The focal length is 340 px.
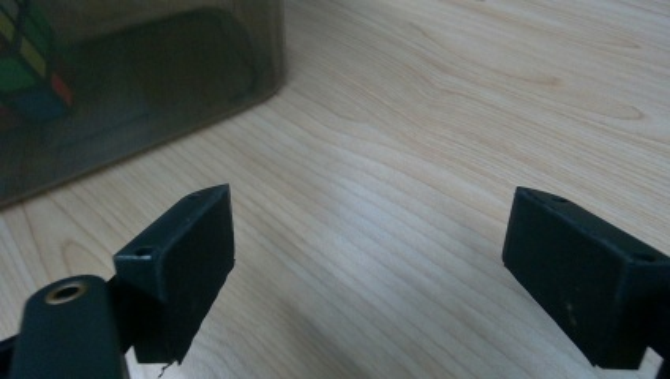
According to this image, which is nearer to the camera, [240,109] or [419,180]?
[419,180]

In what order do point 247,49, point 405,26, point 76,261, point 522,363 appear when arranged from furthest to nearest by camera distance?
point 405,26 → point 247,49 → point 76,261 → point 522,363

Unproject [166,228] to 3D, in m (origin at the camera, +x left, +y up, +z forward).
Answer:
(0.034, -0.008, 0.070)

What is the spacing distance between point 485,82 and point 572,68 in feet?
0.177

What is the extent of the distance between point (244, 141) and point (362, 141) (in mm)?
58

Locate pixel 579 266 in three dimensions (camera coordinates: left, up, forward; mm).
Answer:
(-51, -16, 71)

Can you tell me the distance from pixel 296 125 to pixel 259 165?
1.17 inches

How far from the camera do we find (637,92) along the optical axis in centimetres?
18.2

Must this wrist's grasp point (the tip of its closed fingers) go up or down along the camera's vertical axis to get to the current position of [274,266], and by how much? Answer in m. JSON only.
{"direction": "down", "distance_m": 0.023}

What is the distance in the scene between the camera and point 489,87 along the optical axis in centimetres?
18.7

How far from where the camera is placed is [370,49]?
212mm

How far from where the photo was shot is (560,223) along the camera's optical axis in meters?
0.076

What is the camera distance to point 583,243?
0.070m

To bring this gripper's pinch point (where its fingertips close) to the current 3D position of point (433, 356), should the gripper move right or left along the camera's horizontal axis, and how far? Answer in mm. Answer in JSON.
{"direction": "right", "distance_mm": 24}

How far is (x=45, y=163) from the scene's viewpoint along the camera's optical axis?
5.70 inches

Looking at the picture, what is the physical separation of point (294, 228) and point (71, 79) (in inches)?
3.94

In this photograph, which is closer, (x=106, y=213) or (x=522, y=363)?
(x=522, y=363)

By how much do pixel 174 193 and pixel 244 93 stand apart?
0.061 m

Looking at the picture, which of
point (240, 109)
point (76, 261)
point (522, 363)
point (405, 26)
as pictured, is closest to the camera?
point (522, 363)

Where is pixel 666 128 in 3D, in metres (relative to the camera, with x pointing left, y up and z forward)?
(-0.161, 0.029, 0.166)

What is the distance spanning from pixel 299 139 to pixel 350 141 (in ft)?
0.082

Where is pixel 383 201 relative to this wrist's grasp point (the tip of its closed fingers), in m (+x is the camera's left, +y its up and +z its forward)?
(-0.012, 0.001, 0.034)

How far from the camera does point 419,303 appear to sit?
12.1cm

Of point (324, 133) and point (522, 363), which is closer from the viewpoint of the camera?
point (522, 363)

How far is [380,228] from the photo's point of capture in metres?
0.139

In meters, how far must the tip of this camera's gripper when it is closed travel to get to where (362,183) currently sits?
0.041

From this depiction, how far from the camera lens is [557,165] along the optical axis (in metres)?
0.155
